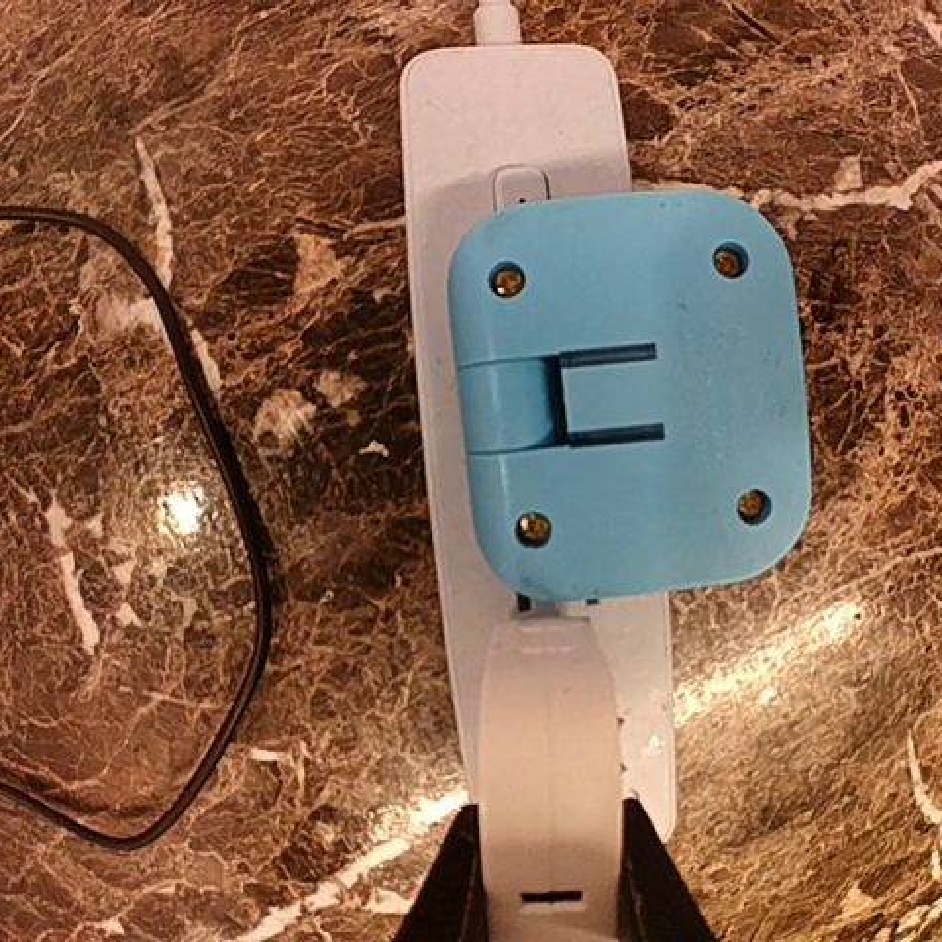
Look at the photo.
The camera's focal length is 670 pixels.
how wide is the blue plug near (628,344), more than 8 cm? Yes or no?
no
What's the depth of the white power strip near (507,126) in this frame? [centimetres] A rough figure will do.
12 cm
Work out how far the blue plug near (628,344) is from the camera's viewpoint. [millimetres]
102 mm
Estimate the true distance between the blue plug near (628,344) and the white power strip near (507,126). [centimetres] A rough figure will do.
5 cm
